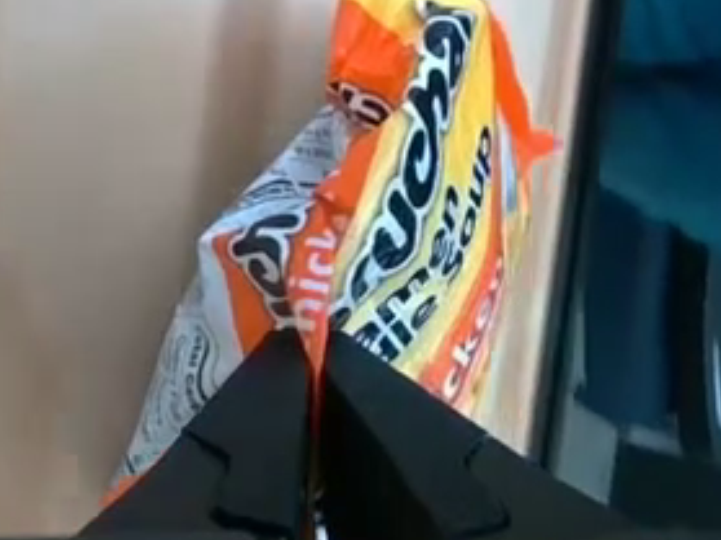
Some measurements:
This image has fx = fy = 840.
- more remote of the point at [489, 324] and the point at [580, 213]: The point at [580, 213].
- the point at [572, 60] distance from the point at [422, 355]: 0.16 metres.
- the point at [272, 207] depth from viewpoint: 0.11 metres.
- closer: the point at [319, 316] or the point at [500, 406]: The point at [319, 316].
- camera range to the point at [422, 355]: 0.13 metres.
